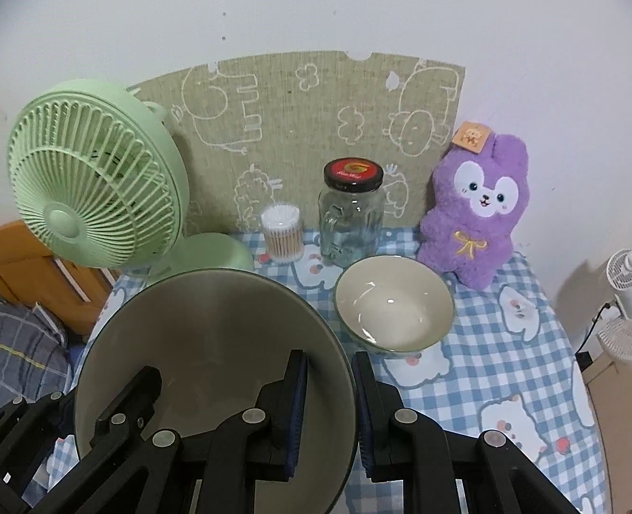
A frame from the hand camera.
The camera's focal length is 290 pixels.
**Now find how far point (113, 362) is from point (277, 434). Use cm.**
9.9 cm

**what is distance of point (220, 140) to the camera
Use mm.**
371 mm

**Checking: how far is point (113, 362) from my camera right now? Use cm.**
11.0 cm

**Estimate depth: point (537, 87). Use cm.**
27.7 cm

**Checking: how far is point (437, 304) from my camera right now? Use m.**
0.291 m

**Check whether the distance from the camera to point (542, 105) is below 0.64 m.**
yes

